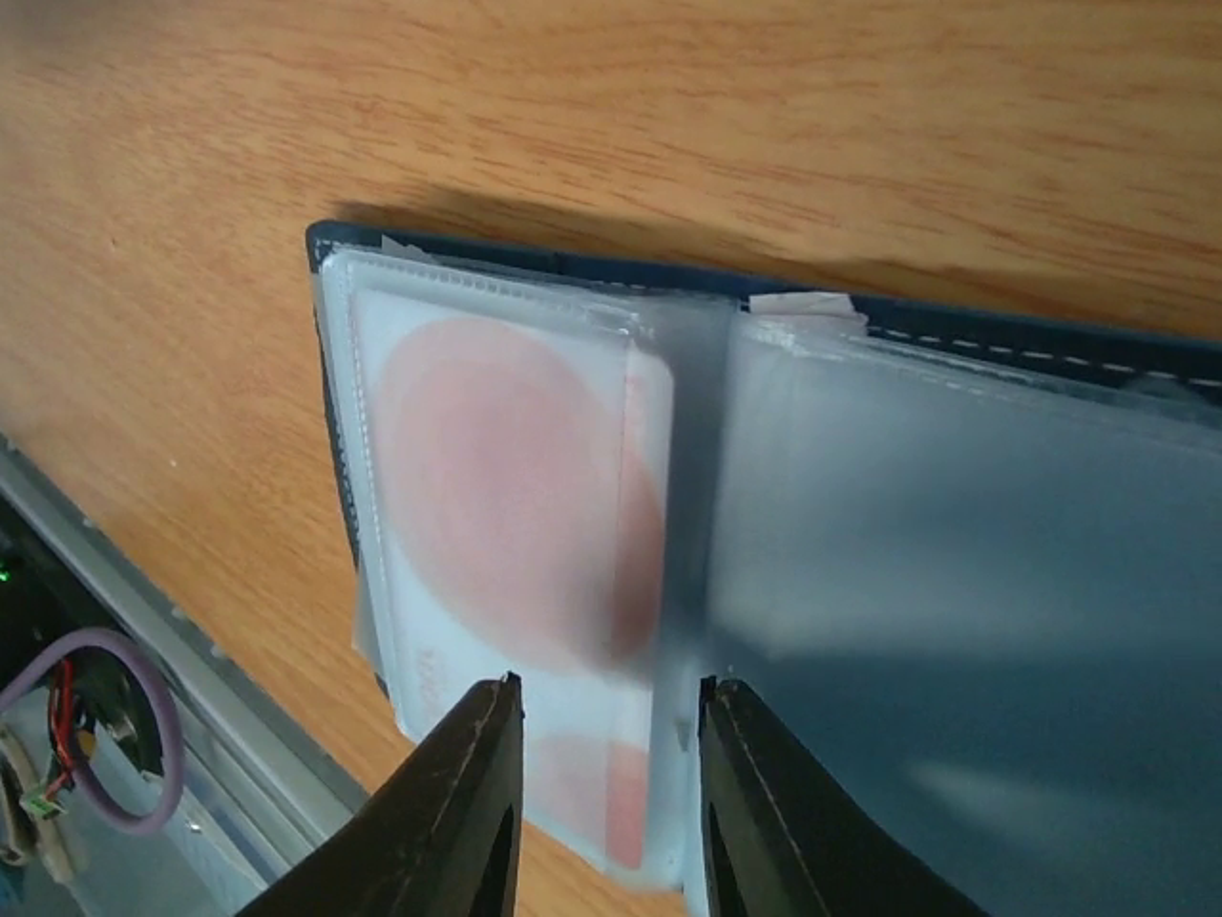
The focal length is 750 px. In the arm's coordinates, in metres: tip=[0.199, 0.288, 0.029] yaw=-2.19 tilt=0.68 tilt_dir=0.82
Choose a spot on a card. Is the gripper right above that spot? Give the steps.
Card: pixel (499, 497)
Where the gripper would land: (647, 687)
Offset right in the image: about -0.024 m
Offset up in the image: about 0.022 m
Image right, in the arm's axes = (cos(yaw), sin(yaw)) = (cos(-2.19), sin(-2.19)) = (-0.580, -0.814)
Image up, in the arm's axes = (-sin(yaw), cos(yaw)) = (0.814, -0.580)
Move = offset right * image right + offset up * image up = -0.024 * (-0.580, -0.814) + 0.022 * (0.814, -0.580) = (0.032, 0.007) m
Goal = tip + move = (0.199, 0.288) + (0.032, 0.007) = (0.231, 0.295) m
Length of the move = sqrt(0.032^2 + 0.007^2) = 0.033 m
Lined up (within 0.02 m)? 0.033 >= 0.02, so no
